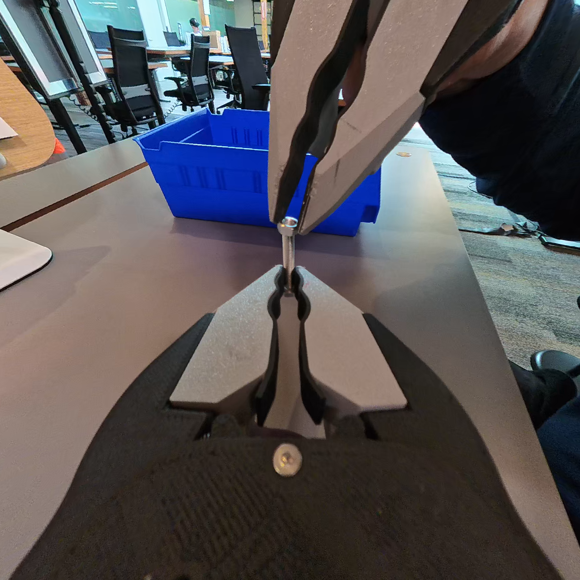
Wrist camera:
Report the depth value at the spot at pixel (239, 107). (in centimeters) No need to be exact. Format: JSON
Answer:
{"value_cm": 407}
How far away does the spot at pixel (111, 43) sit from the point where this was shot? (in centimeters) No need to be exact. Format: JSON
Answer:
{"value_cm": 195}
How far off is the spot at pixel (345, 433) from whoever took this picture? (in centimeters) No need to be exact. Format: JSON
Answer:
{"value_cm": 6}
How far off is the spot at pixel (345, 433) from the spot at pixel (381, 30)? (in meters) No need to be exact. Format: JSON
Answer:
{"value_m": 0.13}
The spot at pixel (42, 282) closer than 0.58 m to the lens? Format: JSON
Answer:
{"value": true}
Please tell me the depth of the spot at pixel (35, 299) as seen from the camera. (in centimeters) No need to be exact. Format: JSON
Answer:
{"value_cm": 24}
